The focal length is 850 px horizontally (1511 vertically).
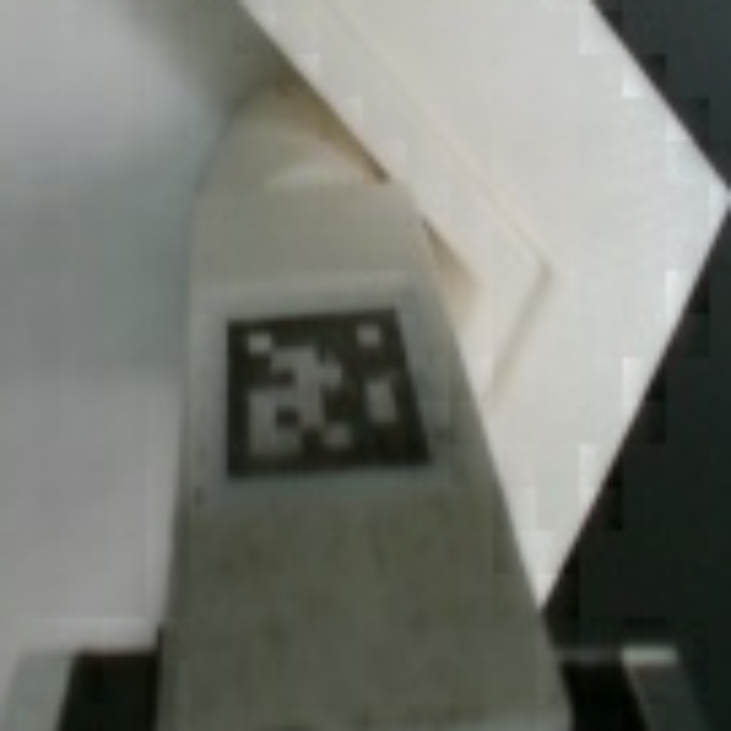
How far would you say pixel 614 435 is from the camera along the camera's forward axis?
14.1 centimetres

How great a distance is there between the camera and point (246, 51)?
0.455 ft

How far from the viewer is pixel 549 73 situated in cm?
12.3

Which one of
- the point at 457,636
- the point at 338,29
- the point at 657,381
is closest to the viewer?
the point at 457,636

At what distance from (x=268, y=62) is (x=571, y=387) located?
0.06m

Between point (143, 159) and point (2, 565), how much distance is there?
5.1 cm

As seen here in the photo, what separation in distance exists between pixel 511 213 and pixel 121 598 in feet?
0.27

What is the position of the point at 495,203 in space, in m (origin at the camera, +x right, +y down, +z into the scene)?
(0.019, -0.013, 0.127)

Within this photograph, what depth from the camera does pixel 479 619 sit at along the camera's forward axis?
0.230 ft

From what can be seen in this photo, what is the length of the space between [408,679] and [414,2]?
65 mm

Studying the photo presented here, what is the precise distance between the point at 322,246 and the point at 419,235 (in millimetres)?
20

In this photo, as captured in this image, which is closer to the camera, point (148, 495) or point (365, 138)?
point (365, 138)

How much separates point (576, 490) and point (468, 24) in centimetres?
4.8

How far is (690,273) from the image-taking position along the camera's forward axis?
0.449 ft

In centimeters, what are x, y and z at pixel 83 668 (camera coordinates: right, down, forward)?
(-2.6, 1.6, 7.9)

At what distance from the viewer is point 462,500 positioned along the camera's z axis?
77mm

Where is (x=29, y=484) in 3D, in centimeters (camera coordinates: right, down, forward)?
(-6.0, 1.2, 15.0)

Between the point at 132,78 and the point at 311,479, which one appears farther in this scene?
the point at 132,78

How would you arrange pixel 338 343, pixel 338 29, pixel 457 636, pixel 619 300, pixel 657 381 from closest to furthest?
pixel 457 636 < pixel 338 343 < pixel 338 29 < pixel 619 300 < pixel 657 381

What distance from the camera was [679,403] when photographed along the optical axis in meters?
0.18

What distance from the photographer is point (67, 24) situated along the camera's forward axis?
0.432 ft

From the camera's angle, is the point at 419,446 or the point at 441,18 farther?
the point at 441,18

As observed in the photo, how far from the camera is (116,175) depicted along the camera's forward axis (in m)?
0.14
